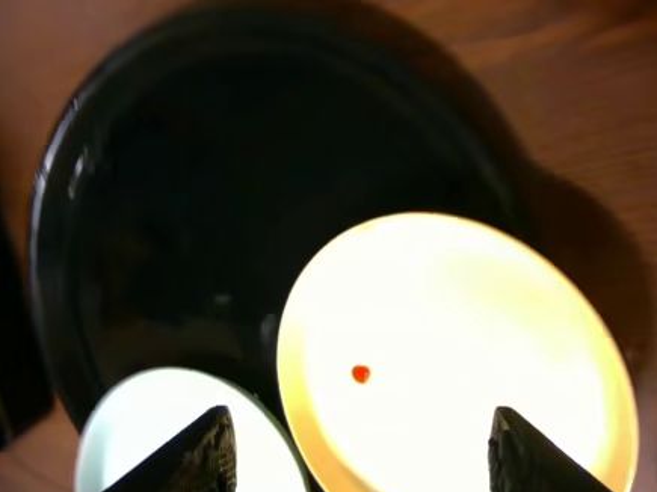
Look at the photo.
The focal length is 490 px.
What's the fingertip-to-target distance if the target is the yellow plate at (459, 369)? roughly 17.3 cm
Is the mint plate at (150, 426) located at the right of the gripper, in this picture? no
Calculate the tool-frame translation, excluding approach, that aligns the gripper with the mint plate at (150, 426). 14.9 cm left, then 17.7 cm down
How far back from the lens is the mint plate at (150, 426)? roughly 35.0 cm
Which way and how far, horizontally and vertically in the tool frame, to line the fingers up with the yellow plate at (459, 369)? 5.3 cm right, then 8.3 cm down
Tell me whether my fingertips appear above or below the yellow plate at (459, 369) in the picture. below
